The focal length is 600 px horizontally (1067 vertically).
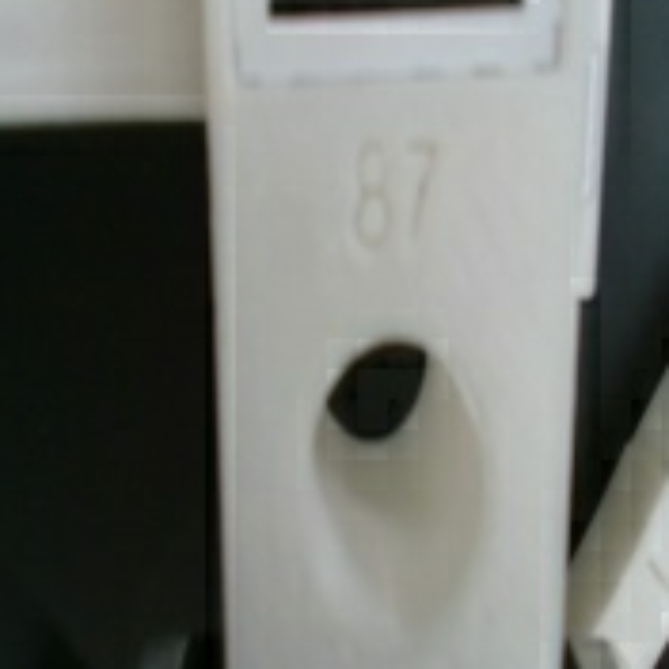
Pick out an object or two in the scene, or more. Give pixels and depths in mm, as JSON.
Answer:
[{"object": "bar", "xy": [378, 401], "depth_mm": 227}]

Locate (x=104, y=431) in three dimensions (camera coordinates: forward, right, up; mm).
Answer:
(227, -87, -21)

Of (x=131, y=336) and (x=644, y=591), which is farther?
(x=131, y=336)

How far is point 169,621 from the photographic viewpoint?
0.234 m

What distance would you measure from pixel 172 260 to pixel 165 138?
2.5 centimetres

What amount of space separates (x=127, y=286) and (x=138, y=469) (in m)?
0.040

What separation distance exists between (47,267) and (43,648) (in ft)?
0.280

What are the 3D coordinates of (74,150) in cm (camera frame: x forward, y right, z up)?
(21.8, -9.4, 3.7)

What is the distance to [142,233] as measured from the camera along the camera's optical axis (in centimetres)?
22.0

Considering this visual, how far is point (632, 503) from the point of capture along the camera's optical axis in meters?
0.207

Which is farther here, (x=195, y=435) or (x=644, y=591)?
(x=195, y=435)

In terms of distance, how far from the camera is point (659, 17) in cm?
21.5

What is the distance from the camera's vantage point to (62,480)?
23.0 cm

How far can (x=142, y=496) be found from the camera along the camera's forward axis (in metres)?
0.230

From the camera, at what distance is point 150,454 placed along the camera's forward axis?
8.99 inches

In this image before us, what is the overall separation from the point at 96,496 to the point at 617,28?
8.47 inches

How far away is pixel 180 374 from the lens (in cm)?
22.5
